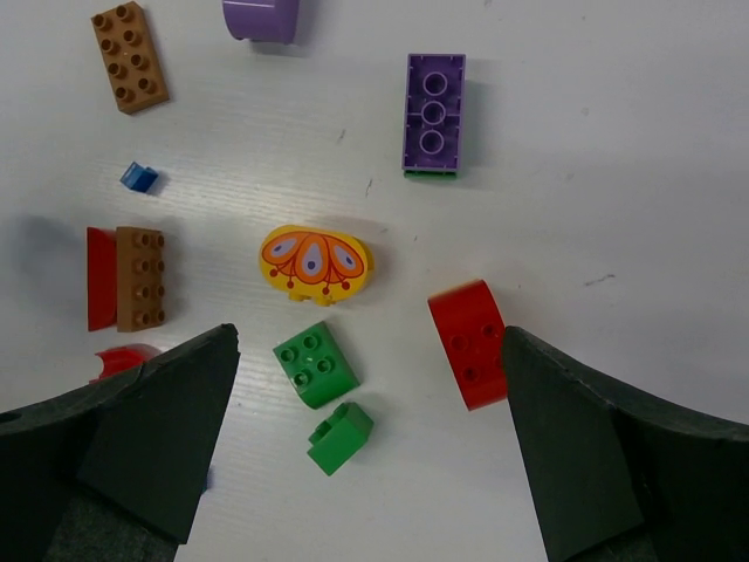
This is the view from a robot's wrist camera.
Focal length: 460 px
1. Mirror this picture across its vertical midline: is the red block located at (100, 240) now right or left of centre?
Right
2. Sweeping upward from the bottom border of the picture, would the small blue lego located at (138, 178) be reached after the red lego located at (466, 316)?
Yes
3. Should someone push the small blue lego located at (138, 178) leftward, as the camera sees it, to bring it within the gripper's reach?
No
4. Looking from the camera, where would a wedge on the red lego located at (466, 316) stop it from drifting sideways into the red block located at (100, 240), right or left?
Left
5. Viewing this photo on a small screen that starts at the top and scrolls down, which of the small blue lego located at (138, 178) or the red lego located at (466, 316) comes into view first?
The small blue lego
